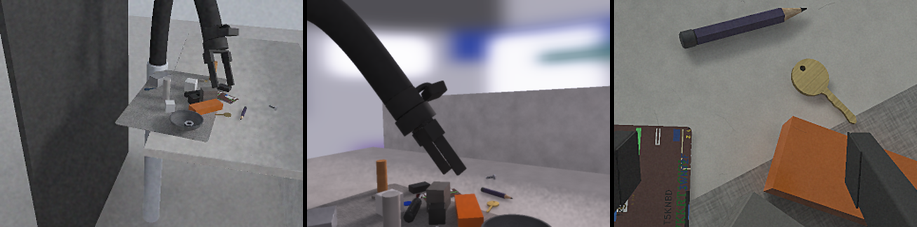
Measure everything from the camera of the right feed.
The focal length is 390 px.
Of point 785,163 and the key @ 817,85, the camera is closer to point 785,163.
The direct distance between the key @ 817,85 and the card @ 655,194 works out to 119 millimetres.
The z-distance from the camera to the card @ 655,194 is 213 millimetres.
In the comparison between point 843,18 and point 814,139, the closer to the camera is point 814,139.
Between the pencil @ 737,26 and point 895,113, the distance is 120 millimetres.
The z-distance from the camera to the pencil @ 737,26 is 242 millimetres.
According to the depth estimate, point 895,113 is 262 millimetres from the camera.
